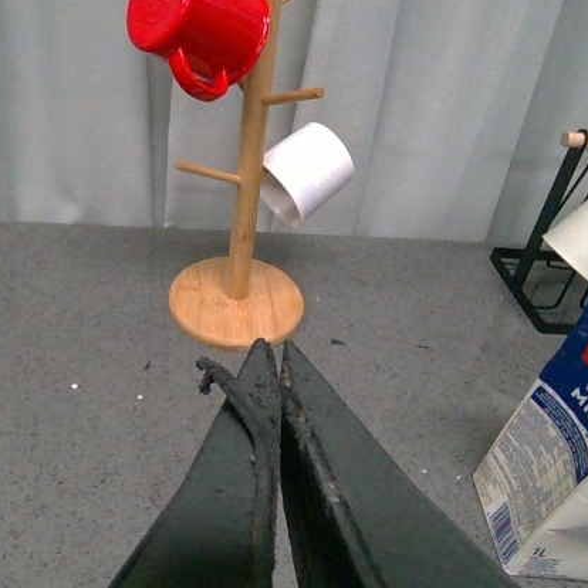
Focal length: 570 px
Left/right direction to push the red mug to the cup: right.
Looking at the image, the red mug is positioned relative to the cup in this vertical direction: up.
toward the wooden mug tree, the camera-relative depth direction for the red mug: farther
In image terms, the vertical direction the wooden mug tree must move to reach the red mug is up.
